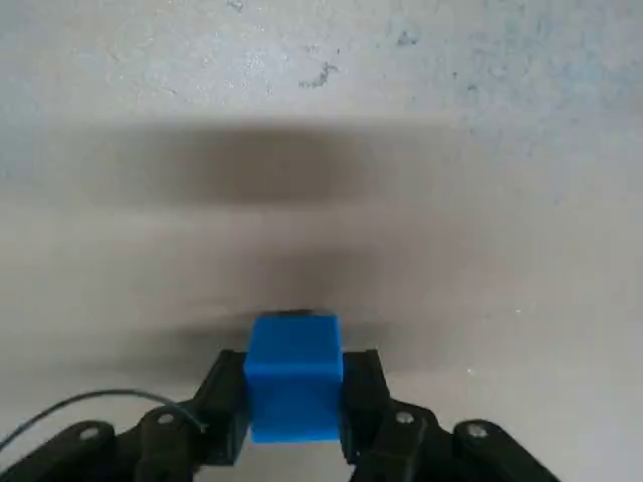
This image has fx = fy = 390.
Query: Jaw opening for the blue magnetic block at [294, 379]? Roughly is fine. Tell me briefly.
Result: About 3 cm, judging by the image.
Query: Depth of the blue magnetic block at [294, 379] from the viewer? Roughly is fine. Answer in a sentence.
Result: The depth is 13 cm.
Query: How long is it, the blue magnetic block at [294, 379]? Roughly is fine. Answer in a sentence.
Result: That's around 5 cm.
